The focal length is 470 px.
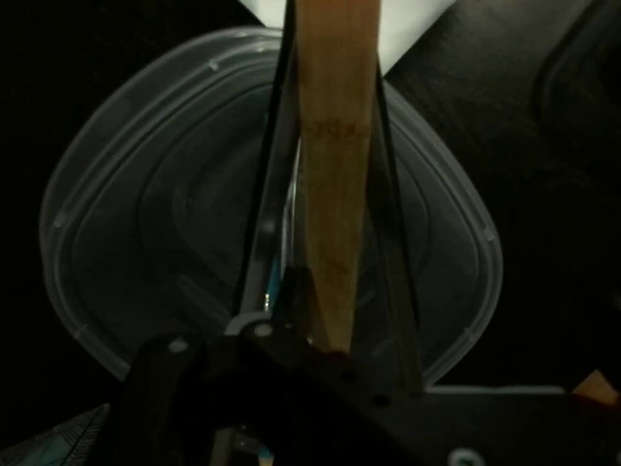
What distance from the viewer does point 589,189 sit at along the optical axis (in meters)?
0.261

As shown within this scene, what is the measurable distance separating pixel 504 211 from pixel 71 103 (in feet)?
0.771

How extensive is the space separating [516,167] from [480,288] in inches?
4.03

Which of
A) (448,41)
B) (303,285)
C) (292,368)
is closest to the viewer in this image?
(292,368)

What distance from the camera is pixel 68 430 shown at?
0.298 m

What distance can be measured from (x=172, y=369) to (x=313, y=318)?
6.9 centimetres

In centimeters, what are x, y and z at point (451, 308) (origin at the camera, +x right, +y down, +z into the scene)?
(5.9, 3.2, 19.5)

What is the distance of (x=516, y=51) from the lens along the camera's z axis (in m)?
0.235

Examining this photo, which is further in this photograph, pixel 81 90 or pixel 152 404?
pixel 81 90

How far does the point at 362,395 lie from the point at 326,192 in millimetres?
69

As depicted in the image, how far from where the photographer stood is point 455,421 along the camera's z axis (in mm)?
78

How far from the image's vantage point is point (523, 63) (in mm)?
237

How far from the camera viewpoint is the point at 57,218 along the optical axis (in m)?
0.174

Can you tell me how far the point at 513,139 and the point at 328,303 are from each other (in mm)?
156

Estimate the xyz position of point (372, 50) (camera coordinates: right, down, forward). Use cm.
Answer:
(1.5, -4.5, 11.6)

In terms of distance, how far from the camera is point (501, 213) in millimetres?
266

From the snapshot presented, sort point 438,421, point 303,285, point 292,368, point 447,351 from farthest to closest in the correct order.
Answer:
1. point 447,351
2. point 303,285
3. point 292,368
4. point 438,421

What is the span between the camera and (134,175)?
7.90 inches

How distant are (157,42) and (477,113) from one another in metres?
0.164

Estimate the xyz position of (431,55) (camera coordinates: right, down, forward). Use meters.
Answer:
(0.061, -0.089, 0.235)

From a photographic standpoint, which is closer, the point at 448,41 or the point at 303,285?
the point at 303,285

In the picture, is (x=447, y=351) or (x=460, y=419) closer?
(x=460, y=419)

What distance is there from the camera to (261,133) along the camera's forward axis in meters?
0.243
